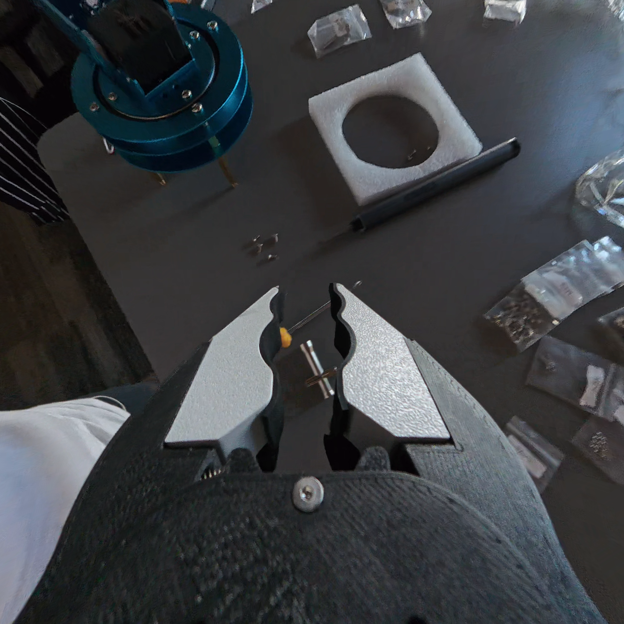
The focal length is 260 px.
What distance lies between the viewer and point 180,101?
0.17 metres

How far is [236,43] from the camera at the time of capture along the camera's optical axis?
182 millimetres

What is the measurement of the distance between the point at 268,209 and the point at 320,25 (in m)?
0.21

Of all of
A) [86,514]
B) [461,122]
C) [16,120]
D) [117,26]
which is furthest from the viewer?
[16,120]

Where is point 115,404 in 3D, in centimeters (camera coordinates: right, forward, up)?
(-26.9, 35.8, -12.6)

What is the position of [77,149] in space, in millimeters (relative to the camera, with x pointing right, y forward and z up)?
(-235, 262, 163)

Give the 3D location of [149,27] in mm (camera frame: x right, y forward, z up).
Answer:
(-95, 153, 166)

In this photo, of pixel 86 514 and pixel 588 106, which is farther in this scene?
pixel 588 106

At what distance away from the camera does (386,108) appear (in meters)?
0.25

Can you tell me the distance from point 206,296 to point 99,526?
19.1cm

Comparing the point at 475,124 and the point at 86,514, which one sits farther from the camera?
the point at 475,124

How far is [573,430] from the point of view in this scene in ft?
0.63

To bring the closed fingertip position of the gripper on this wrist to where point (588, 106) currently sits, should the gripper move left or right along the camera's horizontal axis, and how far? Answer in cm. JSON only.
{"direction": "right", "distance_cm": 25.8}

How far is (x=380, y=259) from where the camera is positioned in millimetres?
224

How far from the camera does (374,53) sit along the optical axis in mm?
268

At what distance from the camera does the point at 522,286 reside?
0.21m

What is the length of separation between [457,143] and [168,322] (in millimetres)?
294

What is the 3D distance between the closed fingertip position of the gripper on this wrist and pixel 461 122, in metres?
0.22

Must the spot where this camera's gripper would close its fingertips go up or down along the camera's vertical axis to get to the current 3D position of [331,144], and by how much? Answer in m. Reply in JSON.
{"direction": "up", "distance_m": 0.140}

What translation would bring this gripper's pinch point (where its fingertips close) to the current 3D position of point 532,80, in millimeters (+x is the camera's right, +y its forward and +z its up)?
(213, 99, 210)

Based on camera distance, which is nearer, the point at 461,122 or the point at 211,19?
the point at 211,19

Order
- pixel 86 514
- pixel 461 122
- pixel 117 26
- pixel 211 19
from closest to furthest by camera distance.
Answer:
pixel 86 514
pixel 117 26
pixel 211 19
pixel 461 122

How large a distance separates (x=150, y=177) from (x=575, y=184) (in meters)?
0.39

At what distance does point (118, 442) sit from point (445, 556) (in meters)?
0.07

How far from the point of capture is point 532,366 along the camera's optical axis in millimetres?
201

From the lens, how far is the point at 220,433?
0.07m

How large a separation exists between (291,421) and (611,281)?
10.56 inches
